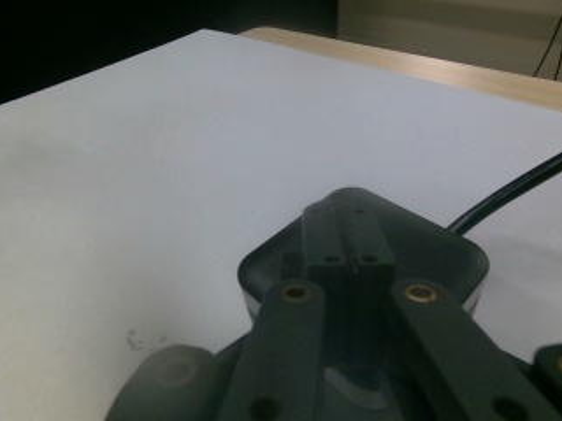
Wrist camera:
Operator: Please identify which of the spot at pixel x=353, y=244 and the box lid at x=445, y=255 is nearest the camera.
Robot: the spot at pixel x=353, y=244
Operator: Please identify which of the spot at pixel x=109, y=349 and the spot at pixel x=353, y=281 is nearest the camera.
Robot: the spot at pixel x=353, y=281
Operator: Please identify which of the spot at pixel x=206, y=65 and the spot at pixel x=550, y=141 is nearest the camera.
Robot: the spot at pixel x=550, y=141
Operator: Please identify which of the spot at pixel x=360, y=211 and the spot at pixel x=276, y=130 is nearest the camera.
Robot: the spot at pixel x=360, y=211
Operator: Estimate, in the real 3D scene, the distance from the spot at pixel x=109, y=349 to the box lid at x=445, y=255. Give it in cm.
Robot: around 14.6cm
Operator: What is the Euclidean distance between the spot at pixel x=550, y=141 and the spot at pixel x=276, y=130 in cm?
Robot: around 18.8cm
